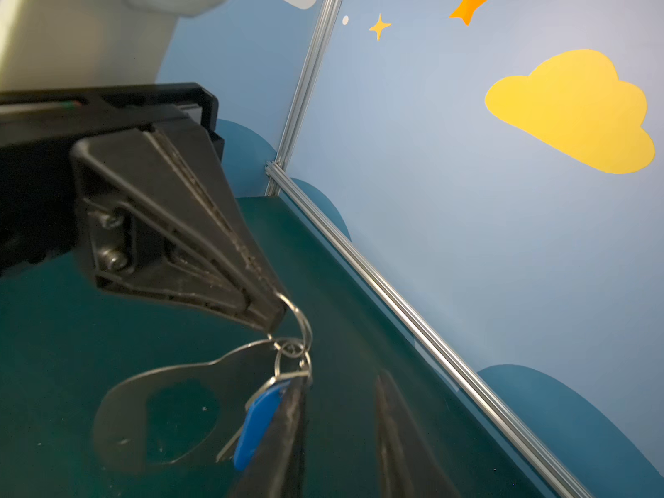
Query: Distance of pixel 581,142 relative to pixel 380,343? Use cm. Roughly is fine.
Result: I get 51 centimeters.
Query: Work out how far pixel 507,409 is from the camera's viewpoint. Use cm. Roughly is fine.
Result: 53 centimeters or so.
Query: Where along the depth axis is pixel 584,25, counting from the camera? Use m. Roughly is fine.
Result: Roughly 0.41 meters.
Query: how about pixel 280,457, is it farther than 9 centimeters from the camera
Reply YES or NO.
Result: NO
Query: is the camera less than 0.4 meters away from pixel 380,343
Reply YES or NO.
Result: NO
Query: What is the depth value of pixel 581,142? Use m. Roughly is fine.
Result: 0.43 meters or so.
